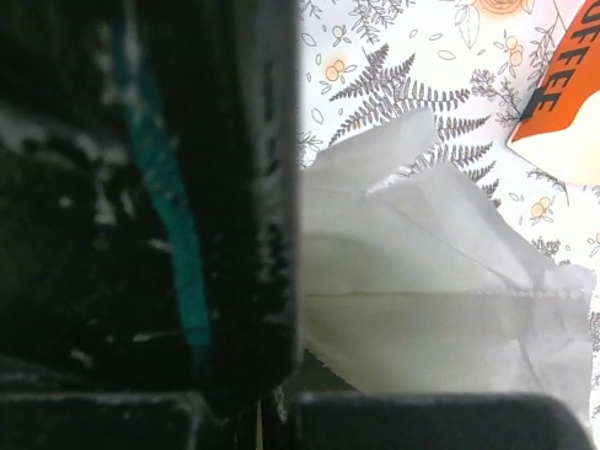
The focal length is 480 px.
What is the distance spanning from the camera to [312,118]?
0.305 metres

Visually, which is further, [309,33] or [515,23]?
[515,23]

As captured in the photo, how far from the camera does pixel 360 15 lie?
301 millimetres

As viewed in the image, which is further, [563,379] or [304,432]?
[563,379]

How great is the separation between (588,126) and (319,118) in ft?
0.536

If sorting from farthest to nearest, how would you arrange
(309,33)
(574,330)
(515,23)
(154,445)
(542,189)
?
(574,330) > (542,189) > (515,23) > (309,33) > (154,445)

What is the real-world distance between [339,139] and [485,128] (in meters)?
0.101

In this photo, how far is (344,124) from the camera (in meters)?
0.311

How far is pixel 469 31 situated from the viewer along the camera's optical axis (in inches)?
12.58

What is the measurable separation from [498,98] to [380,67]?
3.38 inches

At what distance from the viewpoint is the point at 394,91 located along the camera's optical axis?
1.032 ft

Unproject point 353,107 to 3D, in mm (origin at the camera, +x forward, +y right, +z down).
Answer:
(310, 33, -73)

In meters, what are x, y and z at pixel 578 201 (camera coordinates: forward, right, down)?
(0.361, 0.200, -0.017)

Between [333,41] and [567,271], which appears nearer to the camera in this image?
[333,41]

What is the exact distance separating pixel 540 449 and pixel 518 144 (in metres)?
0.336

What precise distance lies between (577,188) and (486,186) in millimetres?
72

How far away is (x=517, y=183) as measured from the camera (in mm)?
347

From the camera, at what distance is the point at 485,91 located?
329 millimetres

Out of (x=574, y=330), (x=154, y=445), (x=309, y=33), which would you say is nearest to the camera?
(x=154, y=445)

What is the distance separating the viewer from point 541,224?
0.357m

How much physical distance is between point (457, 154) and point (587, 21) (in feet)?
0.361

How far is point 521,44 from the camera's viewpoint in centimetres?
33.0

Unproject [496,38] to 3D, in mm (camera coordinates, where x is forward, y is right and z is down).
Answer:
(325, 126, -120)
